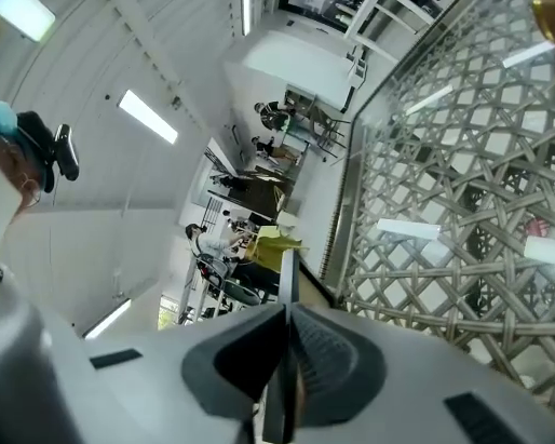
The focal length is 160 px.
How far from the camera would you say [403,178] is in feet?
0.561

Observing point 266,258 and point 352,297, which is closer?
point 352,297

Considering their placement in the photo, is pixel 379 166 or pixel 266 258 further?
pixel 266 258

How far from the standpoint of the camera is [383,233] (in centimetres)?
17.9

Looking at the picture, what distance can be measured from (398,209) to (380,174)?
8.2 centimetres

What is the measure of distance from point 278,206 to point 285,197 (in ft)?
0.879

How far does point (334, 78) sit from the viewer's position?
2629 mm

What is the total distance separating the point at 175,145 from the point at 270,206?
374.1 cm

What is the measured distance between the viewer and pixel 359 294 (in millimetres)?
184

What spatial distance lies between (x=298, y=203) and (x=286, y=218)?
54.6cm

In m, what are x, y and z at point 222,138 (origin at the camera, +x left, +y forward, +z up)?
(1.670, 4.548, 2.513)

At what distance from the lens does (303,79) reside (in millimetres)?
2623

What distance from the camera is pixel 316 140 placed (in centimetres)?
254.1

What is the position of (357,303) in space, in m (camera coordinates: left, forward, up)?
(-0.101, 0.180, -0.103)

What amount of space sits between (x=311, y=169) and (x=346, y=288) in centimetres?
381.9

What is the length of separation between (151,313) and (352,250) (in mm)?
5494

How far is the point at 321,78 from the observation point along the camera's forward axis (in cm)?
262.7

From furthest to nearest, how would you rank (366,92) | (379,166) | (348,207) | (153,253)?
1. (153,253)
2. (366,92)
3. (348,207)
4. (379,166)

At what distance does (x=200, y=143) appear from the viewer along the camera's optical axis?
3411mm

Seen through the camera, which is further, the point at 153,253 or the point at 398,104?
the point at 153,253

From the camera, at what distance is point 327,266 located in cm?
26.2

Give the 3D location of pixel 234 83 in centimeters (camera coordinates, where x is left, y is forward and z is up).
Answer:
(104.4, 313.7, 324.9)

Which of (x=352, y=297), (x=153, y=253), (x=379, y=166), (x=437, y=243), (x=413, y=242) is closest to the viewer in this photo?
(x=437, y=243)
